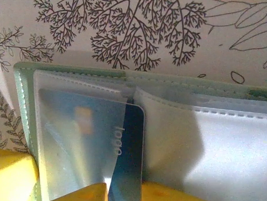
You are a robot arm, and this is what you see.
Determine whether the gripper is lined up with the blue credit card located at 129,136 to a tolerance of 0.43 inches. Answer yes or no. No
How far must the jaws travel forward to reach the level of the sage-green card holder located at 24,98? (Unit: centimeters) 4.6 centimeters
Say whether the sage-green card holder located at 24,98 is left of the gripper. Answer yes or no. Yes
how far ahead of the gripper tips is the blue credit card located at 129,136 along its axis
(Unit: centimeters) 0.9 centimeters
